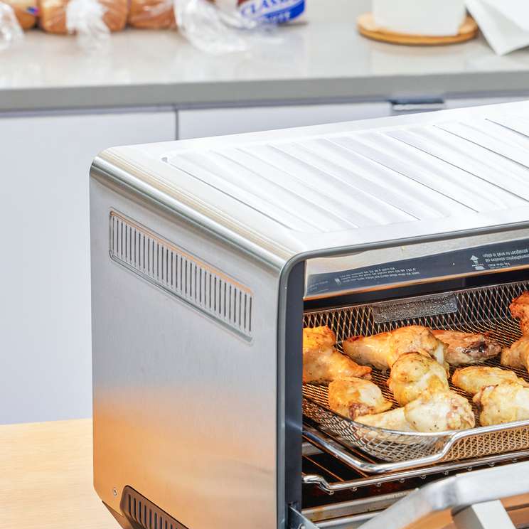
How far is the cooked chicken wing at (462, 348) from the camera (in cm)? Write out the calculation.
Endpoints: (437, 339), (500, 345)
Physical size ≈ 6.1 cm
Size in pixels = √((500 − 437)² + (345 − 339)²) = 63 px
Focal length ≈ 2390 px
Distance from the camera = focal length × physical size / size in pixels = 2390 × 6.1 / 63 = 231.4 cm
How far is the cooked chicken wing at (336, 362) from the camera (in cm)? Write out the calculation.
Endpoints: (302, 370), (371, 370)
Physical size ≈ 6.3 cm
Size in pixels = 371 − 302 = 69 px
Distance from the camera = focal length × physical size / size in pixels = 2390 × 6.3 / 69 = 218.2 cm
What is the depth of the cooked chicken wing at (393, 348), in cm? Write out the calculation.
Endpoints: (345, 353), (441, 342)
Physical size ≈ 9.0 cm
Size in pixels = √((441 − 345)² + (353 − 342)²) = 97 px
Distance from the camera = focal length × physical size / size in pixels = 2390 × 9.0 / 97 = 221.8 cm
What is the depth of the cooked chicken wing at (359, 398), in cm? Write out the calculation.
Endpoints: (328, 403), (391, 403)
Physical size ≈ 5.7 cm
Size in pixels = 391 − 328 = 63 px
Distance from the camera = focal length × physical size / size in pixels = 2390 × 5.7 / 63 = 216.2 cm
